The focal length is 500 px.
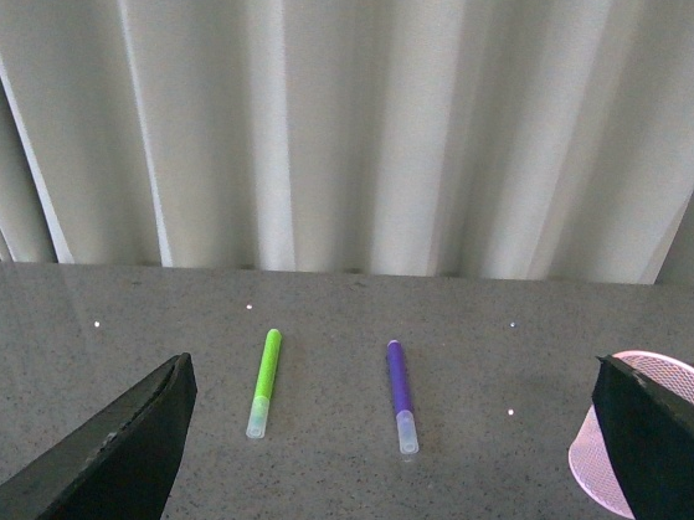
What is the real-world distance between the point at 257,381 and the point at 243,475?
0.314ft

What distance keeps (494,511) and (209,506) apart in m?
0.219

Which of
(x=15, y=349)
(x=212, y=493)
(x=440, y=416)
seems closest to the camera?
(x=212, y=493)

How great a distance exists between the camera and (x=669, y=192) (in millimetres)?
602

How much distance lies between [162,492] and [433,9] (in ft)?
1.674

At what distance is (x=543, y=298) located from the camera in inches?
24.97

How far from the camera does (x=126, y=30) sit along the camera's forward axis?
19.16 inches

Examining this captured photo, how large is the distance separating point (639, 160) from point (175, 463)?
2.149 ft

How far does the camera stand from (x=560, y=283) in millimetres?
669

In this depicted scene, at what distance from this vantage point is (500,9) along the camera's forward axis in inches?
20.21

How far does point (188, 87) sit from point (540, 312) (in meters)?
0.488

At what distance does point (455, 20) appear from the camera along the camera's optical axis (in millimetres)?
491

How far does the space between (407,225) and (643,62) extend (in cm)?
31.5

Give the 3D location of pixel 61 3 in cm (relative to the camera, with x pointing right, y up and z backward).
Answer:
(-28.5, 25.7, -49.5)

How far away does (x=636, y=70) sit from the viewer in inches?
21.75

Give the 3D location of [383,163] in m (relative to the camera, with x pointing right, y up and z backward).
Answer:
(0.043, 0.115, -0.593)

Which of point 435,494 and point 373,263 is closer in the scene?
point 435,494

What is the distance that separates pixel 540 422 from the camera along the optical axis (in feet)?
1.498

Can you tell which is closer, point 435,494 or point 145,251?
point 435,494

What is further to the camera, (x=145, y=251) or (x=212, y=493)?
(x=145, y=251)

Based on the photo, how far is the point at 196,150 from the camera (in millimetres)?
582

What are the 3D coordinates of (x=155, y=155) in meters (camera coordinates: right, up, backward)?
(-0.218, 0.119, -0.564)

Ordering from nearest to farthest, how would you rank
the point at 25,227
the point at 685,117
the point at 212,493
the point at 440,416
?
the point at 212,493 < the point at 440,416 < the point at 685,117 < the point at 25,227
